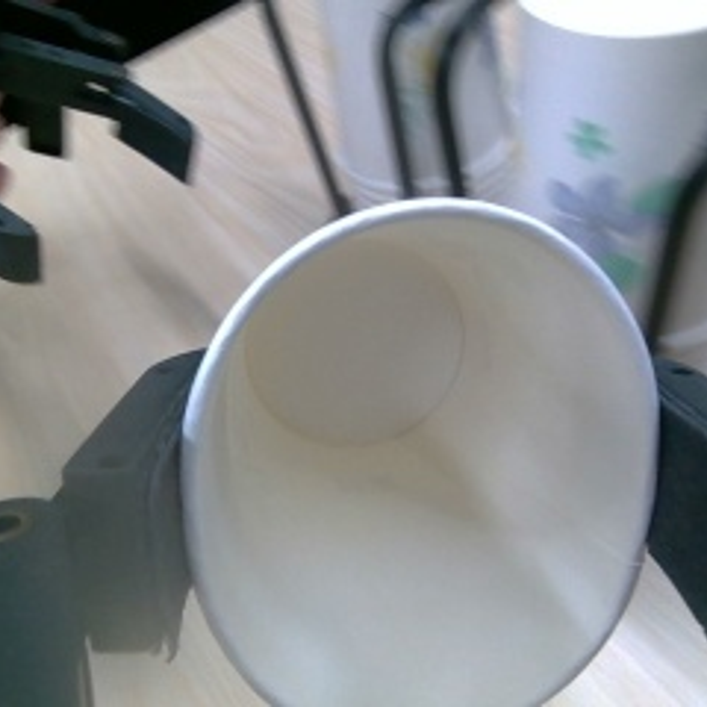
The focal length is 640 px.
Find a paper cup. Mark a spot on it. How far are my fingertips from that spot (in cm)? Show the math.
Where the fingertips would meet: at (409, 390), depth ≈ 11.2 cm
Paper cup: at (416, 452), depth ≈ 14.0 cm
Forward = object depth - fingertip depth = 14.0 - 11.2 = 2.8 cm
Right of the fingertips ≈ 0.4 cm
Down from the fingertips ≈ 1.5 cm
Distance = sqrt(forward^2 + right^2 + down^2) = sqrt(2.8^2 + 0.4^2 + 1.5^2) = 3.2 cm
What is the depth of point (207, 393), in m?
0.076
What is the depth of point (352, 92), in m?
0.217
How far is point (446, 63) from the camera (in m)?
0.157
